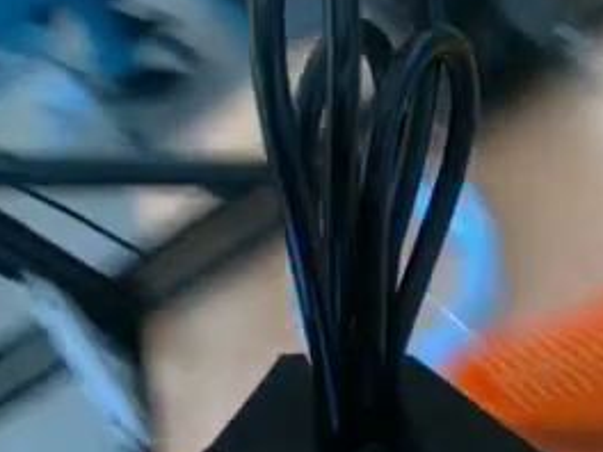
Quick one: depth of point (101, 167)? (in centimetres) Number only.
53.2

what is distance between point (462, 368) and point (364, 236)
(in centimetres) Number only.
30.9

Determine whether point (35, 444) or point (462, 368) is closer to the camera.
point (462, 368)

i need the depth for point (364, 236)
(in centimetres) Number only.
10.0

